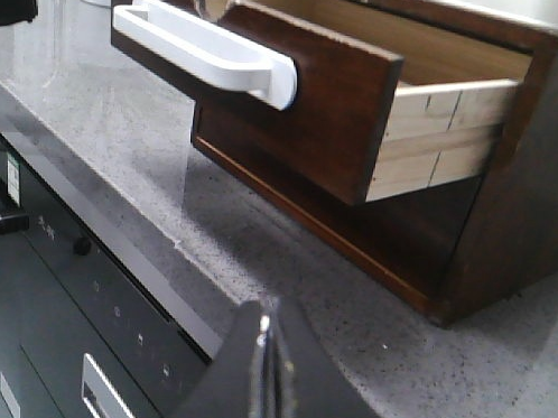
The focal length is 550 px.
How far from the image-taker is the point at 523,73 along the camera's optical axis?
344 mm

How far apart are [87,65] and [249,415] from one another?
0.835 metres

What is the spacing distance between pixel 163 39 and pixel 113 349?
0.362 m

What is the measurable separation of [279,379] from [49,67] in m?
0.792

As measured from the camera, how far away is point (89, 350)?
637 millimetres

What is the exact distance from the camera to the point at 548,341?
41.2cm

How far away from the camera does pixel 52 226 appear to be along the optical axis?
67.6cm

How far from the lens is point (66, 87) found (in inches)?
28.16

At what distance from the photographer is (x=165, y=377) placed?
49.5 cm

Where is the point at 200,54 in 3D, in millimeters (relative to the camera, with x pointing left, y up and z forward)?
(46, 91, 319)

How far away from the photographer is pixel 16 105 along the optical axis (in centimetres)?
65.7

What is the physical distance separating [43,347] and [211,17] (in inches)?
23.36

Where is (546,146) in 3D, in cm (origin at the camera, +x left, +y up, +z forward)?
(-17.3, 4.1, 36.0)

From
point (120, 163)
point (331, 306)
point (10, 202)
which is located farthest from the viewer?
point (10, 202)

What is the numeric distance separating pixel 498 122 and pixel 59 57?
27.70 inches

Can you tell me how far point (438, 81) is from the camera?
416 millimetres

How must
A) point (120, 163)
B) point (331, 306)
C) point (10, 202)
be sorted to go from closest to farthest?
point (331, 306) → point (120, 163) → point (10, 202)

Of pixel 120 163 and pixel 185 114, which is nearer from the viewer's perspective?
pixel 120 163

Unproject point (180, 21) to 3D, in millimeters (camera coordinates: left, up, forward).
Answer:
(69, 131, 380)

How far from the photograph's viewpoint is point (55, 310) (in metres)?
0.710

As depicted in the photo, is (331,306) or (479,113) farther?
(331,306)

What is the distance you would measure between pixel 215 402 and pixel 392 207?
1.156 ft

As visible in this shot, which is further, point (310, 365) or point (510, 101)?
point (510, 101)
